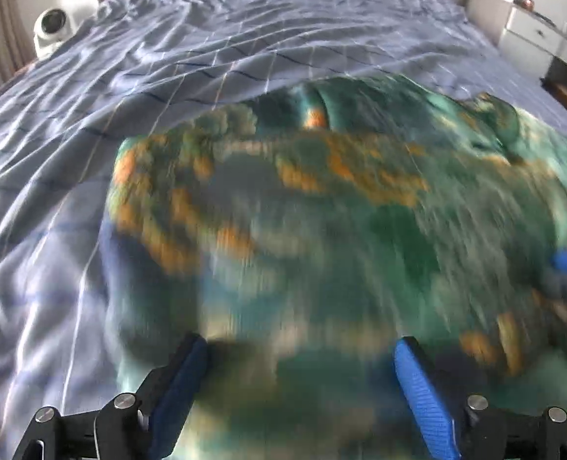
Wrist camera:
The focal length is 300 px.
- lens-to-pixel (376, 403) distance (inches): 3.7
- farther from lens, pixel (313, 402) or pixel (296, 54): pixel (296, 54)
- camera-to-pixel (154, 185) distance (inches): 5.7
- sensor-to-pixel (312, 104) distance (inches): 8.3
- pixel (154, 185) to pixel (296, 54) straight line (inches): 11.8
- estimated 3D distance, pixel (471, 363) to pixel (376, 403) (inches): 1.9
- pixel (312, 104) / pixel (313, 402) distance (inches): 7.6
